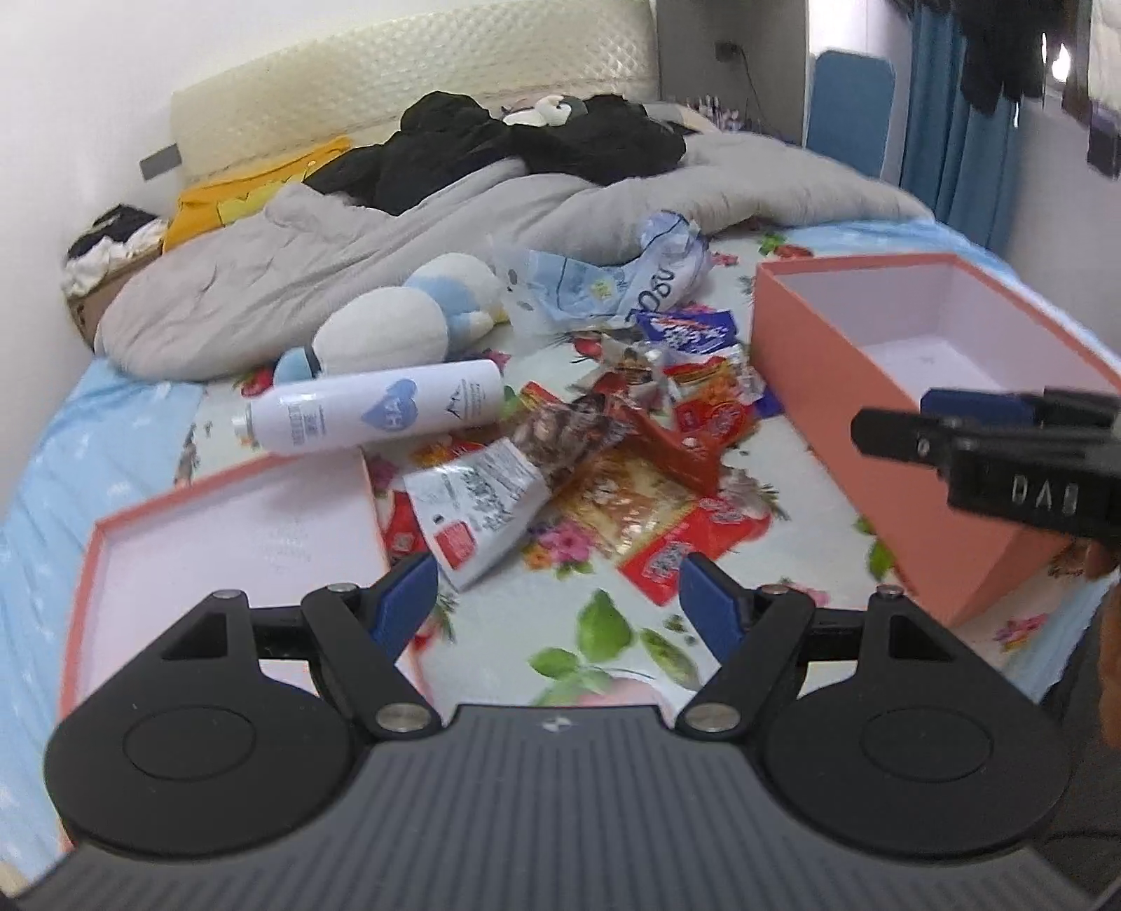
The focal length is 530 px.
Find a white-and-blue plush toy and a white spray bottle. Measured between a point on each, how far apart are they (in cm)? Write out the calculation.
White-and-blue plush toy: at (414, 314), depth ≈ 46.0 cm
White spray bottle: at (379, 413), depth ≈ 39.8 cm
Gap in the image plane ≈ 9.4 cm
Depth gap = 46.0 - 39.8 = 6.2 cm
Straight-line distance = sqrt(gap in the image plane^2 + depth gap^2) = sqrt(9.4^2 + 6.2^2) = 11.3 cm
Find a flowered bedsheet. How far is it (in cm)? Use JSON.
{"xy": [603, 631], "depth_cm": 31.7}
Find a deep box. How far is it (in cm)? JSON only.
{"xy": [897, 392], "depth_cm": 28.8}
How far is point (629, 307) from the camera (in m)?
0.55
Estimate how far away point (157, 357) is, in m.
0.60
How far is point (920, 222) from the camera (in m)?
0.80
